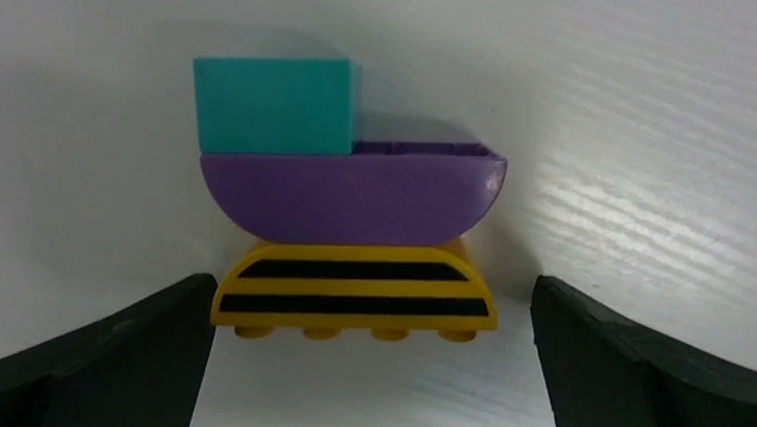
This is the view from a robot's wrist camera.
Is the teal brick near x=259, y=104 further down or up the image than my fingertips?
up
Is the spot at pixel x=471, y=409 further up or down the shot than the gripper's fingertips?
down
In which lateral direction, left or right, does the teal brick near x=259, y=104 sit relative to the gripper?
left
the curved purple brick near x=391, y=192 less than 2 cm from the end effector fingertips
no
